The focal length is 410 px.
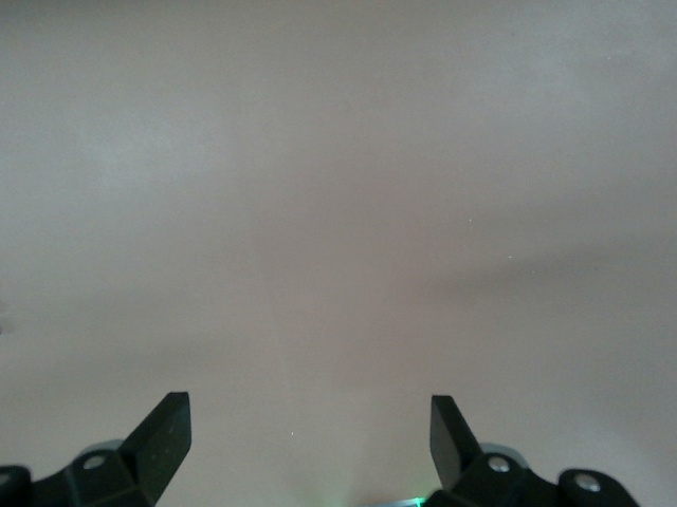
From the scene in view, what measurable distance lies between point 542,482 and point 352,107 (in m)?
0.503

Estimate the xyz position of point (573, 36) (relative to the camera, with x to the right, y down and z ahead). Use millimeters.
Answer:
(296, -279, 516)

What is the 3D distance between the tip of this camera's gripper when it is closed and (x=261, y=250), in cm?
43.6

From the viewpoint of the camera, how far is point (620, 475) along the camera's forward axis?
26.10 inches

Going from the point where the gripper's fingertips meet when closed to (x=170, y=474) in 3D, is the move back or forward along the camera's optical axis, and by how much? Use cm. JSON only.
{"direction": "back", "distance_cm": 3.2}

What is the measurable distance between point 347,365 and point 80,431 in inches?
17.47

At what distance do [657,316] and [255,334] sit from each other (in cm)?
59.7

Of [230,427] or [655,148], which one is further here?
[230,427]

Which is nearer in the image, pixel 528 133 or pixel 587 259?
pixel 528 133

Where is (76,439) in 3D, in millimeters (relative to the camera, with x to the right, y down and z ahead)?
(-427, 299, 655)

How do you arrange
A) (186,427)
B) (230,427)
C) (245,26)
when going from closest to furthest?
(186,427) → (245,26) → (230,427)

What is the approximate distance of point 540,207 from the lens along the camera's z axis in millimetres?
566

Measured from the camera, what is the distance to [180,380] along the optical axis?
62.9 cm

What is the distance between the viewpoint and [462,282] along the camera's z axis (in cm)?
59.1

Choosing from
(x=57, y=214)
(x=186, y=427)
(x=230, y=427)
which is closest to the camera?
(x=186, y=427)

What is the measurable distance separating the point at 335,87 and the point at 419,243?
239mm

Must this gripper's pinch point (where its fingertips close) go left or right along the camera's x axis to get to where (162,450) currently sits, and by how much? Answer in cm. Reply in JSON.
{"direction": "left", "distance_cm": 4.5}

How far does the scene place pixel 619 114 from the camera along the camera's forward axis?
53.7 cm

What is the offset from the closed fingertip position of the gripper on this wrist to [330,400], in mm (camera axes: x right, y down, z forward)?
(-6, 168, 473)

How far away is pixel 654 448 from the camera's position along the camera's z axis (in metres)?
0.650

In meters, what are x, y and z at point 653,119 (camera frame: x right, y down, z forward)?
(0.414, -0.180, 0.538)

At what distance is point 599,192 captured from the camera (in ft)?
1.839

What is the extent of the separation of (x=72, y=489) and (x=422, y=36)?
563mm

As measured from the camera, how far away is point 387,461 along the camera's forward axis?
0.660 meters

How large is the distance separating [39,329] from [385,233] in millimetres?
537

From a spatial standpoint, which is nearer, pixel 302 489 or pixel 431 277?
pixel 431 277

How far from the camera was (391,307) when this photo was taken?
601 mm
